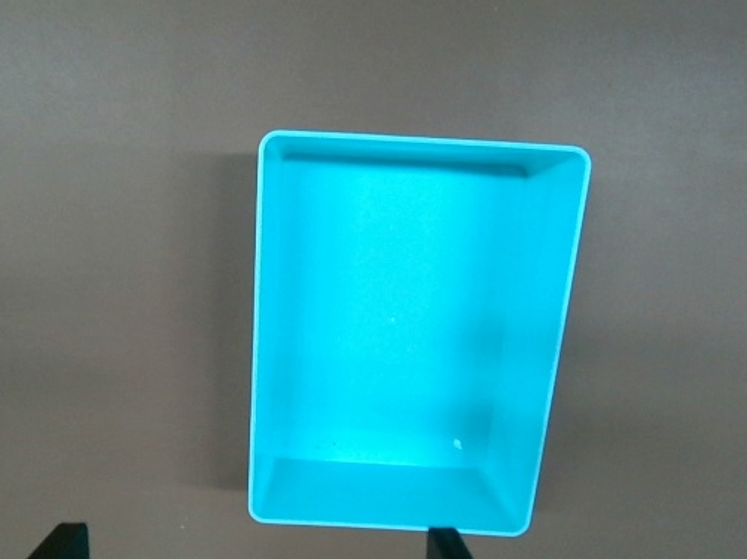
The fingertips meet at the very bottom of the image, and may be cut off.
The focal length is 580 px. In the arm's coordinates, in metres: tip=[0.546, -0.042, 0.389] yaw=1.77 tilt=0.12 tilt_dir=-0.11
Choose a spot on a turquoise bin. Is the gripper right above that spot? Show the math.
Turquoise bin: at (402, 507)
Where the gripper would land: (299, 300)
Error right in the picture ≈ 0.092 m
Error up in the picture ≈ -0.177 m
Picture right, in the arm's axes = (cos(yaw), sin(yaw)) = (cos(1.77), sin(1.77)) = (-0.198, 0.980)
Picture up, in the arm's axes = (-sin(yaw), cos(yaw)) = (-0.980, -0.198)
Move = error right × picture right + error up × picture up = 0.092 × (-0.198, 0.980) + (-0.177) × (-0.980, -0.198) = (0.155, 0.125) m
Target = tip + move = (0.546, -0.042) + (0.155, 0.125) = (0.701, 0.083) m
Length of the move = √(0.155² + 0.125²) = 0.199 m
Lined up (within 0.02 m)? 0.199 ≥ 0.02, so no
